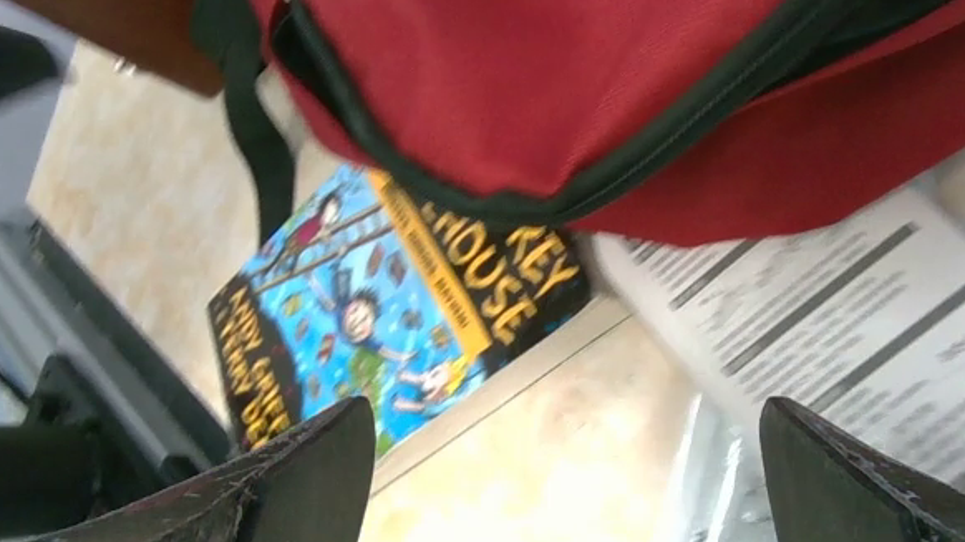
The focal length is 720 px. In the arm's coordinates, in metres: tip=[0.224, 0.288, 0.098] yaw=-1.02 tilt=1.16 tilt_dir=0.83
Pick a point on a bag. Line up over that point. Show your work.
Bag: at (672, 77)
Spot straight below the gripper: (722, 428)
Error right in the image ≈ 0.030 m (measured in the arm's xy plane; from this camera angle, the point appears left of the landing spot)
Error up in the image ≈ 0.061 m
Image right, in the arm's axes = (cos(yaw), sin(yaw)) = (cos(-1.02), sin(-1.02)) = (0.523, -0.852)
Image up, in the arm's axes = (-sin(yaw), cos(yaw)) = (0.852, 0.523)
Move = error right × image right + error up × image up = 0.030 × (0.523, -0.852) + 0.061 × (0.852, 0.523) = (0.068, 0.006) m
Goal = tip + move = (0.224, 0.288) + (0.068, 0.006) = (0.292, 0.294) m
Length of the move = √(0.068² + 0.006²) = 0.068 m
Lined up before moving (within 0.02 m)? 0.068 ≥ 0.02, so no
